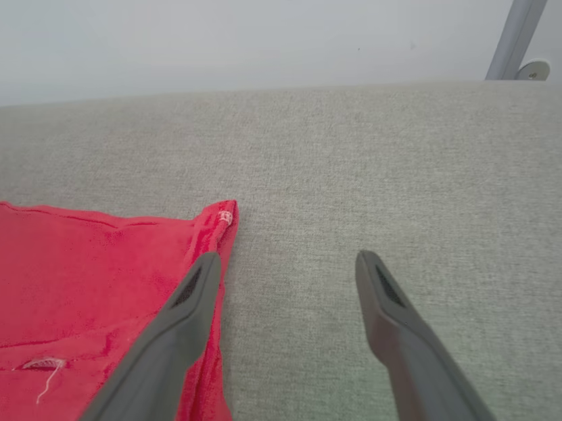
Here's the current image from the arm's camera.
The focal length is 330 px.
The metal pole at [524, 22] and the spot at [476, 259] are 38.6 centimeters apart.
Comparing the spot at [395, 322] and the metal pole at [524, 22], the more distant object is the metal pole at [524, 22].
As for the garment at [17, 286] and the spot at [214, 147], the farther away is the spot at [214, 147].
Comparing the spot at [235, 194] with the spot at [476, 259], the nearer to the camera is the spot at [476, 259].
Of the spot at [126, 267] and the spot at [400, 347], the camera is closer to the spot at [400, 347].
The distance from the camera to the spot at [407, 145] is 24.2 centimeters.
